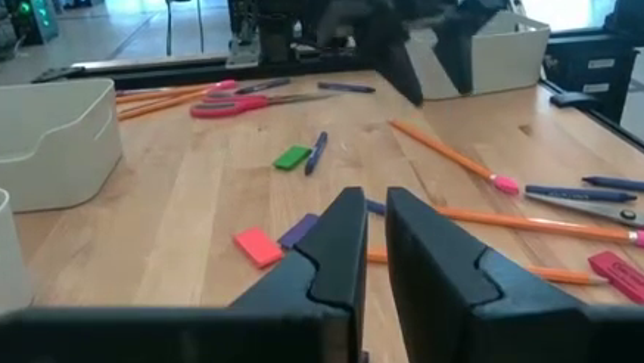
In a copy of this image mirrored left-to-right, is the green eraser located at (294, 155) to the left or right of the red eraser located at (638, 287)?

right

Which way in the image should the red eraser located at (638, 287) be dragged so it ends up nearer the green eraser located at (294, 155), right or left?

left

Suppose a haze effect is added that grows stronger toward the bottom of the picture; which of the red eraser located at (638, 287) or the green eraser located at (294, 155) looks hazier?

the red eraser

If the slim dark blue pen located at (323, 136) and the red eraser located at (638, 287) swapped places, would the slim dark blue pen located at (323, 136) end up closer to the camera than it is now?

yes

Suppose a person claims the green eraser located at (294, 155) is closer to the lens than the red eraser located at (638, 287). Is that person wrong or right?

wrong

